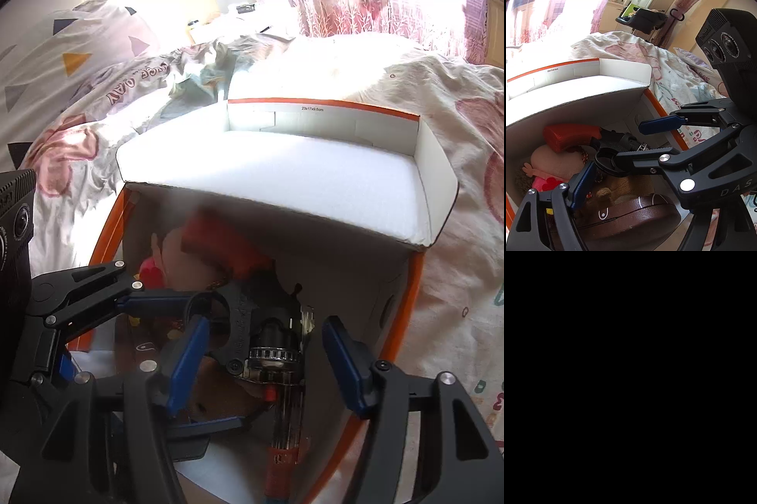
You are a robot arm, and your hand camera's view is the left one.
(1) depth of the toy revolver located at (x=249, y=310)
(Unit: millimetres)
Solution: 129 mm.
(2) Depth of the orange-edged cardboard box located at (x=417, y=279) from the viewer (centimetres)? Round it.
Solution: I'd estimate 9 cm.
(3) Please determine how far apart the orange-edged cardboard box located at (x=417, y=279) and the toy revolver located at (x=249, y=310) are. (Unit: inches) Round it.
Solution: It comes to 3 in.
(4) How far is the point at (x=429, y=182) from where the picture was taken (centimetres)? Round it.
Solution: About 11 cm.
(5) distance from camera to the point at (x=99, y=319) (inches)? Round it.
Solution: 5 in, roughly.
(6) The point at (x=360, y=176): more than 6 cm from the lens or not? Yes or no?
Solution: yes
